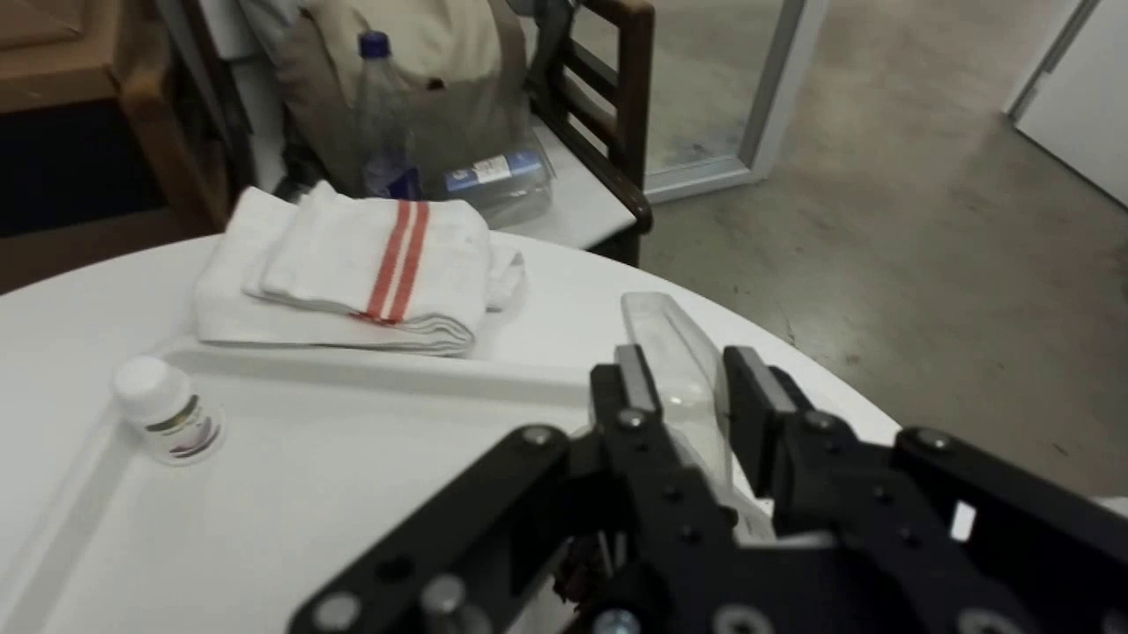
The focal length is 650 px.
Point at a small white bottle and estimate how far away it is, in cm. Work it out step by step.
Pixel: (172, 415)
Edge pixels: (129, 361), (199, 455)
Size in the image = sqrt((199 - 129)^2 + (455 - 361)^2) = 117 px
True size ≈ 7.2 cm
Distance = focal length * true size / size in the image = 650 * 7.2 / 117 = 40.0 cm
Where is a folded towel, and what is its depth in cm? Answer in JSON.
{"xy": [352, 264], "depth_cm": 44.6}
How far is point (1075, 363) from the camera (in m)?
1.470
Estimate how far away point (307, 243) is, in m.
0.453
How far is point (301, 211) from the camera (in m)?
0.478
